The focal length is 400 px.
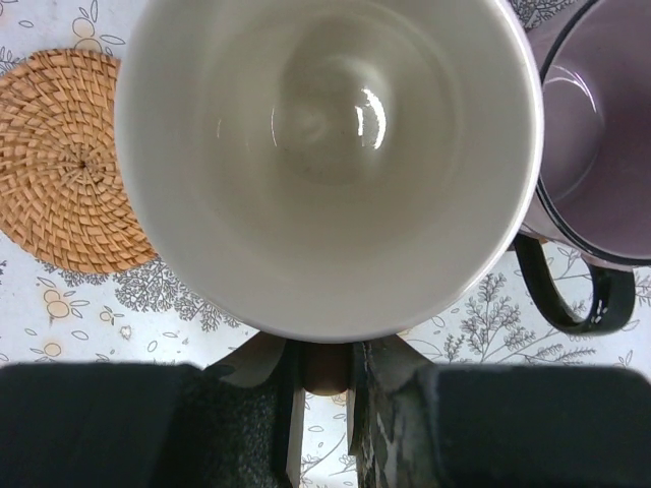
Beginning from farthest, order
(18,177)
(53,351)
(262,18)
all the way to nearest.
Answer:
(53,351) → (18,177) → (262,18)

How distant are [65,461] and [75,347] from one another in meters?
0.22

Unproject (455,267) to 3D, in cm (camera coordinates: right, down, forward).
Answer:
(2.7, 0.4, 8.4)

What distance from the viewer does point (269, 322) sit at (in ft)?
0.27

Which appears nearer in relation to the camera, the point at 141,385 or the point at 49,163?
the point at 141,385

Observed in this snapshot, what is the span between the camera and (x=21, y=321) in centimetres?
21.0

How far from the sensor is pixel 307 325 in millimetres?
82

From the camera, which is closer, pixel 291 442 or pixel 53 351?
pixel 291 442

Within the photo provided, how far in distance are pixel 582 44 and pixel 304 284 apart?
0.17m

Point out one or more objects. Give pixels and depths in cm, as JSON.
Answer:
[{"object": "salmon cup", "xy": [326, 153], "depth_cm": 12.5}, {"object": "mauve cup", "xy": [600, 122], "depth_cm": 19.1}]

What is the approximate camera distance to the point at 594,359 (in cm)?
24.1

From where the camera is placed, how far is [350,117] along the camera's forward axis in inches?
4.85

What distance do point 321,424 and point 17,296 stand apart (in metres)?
0.18

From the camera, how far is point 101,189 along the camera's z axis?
0.19 meters

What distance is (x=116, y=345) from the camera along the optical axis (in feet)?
0.71

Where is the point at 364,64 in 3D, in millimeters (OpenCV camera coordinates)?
(10, -52, 111)

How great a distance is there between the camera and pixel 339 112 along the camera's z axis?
0.12 meters

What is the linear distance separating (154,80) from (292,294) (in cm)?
5.1
